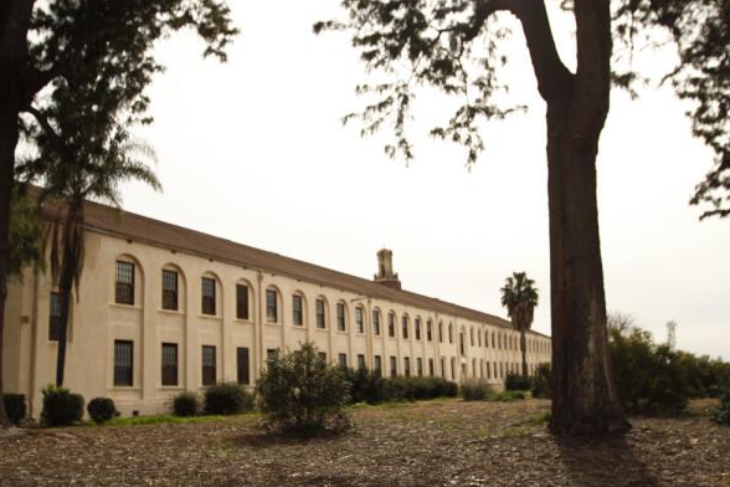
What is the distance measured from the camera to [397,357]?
5699 cm

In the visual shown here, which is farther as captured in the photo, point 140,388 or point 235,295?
point 235,295

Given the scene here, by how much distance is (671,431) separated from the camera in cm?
1005

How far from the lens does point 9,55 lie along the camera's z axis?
13472 mm

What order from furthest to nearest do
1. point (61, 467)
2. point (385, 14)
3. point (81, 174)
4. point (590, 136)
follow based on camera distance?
1. point (81, 174)
2. point (385, 14)
3. point (590, 136)
4. point (61, 467)

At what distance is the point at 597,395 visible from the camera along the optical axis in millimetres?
9920

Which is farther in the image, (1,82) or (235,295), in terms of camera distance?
(235,295)

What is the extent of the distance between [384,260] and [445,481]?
58.7 metres

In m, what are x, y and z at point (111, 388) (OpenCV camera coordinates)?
(-10.76, 6.12, 28.00)

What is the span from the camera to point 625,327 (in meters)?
16.0

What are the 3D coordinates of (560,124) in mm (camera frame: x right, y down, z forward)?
(3140, -1914, 11107)

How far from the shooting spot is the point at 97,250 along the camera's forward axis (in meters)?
28.2

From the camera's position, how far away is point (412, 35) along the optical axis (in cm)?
1324

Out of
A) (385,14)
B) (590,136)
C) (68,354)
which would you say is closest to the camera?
(590,136)

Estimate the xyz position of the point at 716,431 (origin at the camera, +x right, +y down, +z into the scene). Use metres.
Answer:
(5.08, 2.73, 10.03)

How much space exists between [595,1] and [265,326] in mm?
30458

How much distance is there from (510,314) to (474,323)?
8249mm

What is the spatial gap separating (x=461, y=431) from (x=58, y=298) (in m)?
20.8

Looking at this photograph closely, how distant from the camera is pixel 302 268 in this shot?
159ft

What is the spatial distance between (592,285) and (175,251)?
25.5 meters

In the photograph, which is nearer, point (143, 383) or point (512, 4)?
point (512, 4)

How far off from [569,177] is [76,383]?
73.8ft
